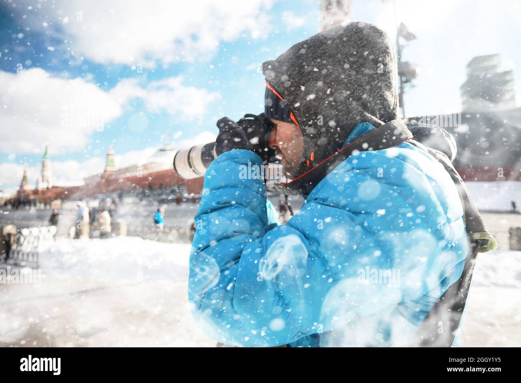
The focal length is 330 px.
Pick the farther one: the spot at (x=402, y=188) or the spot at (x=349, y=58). spot at (x=349, y=58)
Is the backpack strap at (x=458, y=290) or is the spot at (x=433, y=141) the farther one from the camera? spot at (x=433, y=141)
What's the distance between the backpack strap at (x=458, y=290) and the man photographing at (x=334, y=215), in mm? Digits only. 315
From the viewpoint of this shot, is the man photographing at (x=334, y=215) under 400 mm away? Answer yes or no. No.
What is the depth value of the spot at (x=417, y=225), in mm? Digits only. 596
